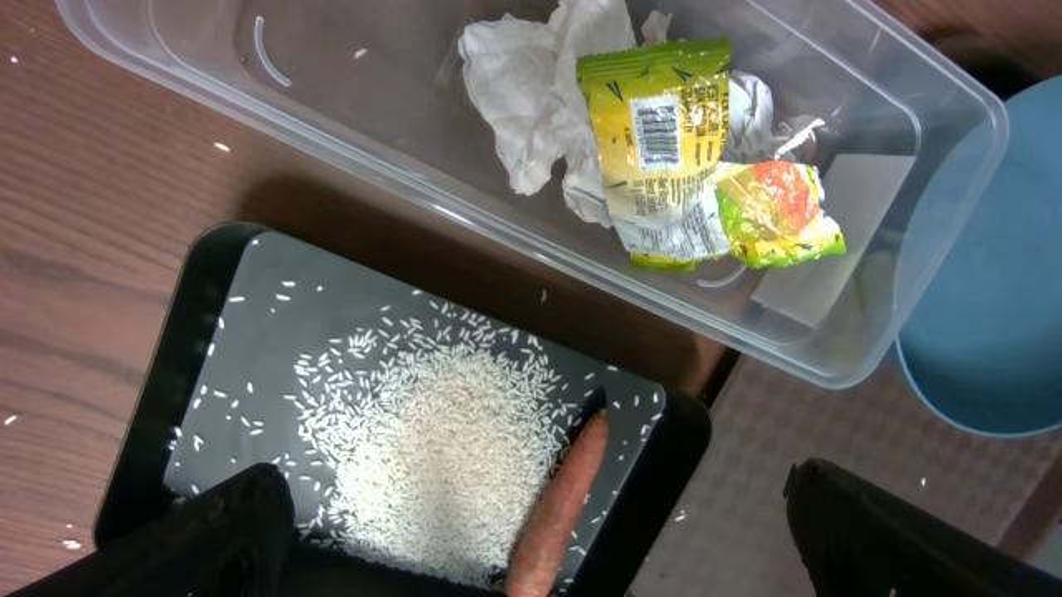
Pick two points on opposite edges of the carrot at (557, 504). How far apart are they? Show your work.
Physical span ~ 2.4 cm
Edges: (542, 498), (580, 513)
Apparent span = sqrt((580 - 542)**2 + (513 - 498)**2) = 41 px
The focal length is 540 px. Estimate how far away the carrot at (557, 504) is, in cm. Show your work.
Distance from the camera = focal length * physical span / apparent span = 540 * 2.4 / 41 = 31.6 cm
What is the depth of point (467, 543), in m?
0.326
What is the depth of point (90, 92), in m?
0.242
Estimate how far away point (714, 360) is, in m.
0.327
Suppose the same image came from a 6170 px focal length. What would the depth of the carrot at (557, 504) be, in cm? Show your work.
Distance from the camera = focal length * physical span / apparent span = 6170 * 2.4 / 41 = 361.2 cm
